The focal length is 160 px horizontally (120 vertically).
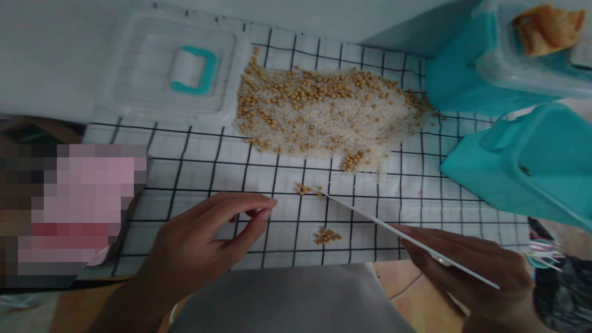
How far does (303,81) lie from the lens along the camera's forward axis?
217mm

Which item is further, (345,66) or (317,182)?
(345,66)

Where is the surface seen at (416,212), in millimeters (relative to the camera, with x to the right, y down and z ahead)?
(186, 96, 217)

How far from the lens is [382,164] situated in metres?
0.226

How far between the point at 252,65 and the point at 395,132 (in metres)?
0.244

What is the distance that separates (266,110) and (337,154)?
0.401 ft

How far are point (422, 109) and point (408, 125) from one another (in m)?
0.040

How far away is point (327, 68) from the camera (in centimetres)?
24.7

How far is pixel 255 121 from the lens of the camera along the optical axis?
222mm

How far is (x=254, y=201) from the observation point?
16.1 cm

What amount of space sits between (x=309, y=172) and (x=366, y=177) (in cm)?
8.7

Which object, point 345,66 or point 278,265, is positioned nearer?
point 278,265

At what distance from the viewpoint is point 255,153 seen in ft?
0.753

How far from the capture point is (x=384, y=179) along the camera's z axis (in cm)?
22.4

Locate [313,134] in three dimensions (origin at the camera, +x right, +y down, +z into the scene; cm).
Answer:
(2.6, -5.8, 22.0)

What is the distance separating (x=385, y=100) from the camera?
20.8 centimetres

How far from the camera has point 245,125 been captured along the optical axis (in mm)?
227

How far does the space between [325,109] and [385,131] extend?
104mm

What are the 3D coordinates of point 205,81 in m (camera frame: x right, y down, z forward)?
(-0.115, -0.147, 0.234)

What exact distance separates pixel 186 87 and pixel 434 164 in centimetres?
38.4
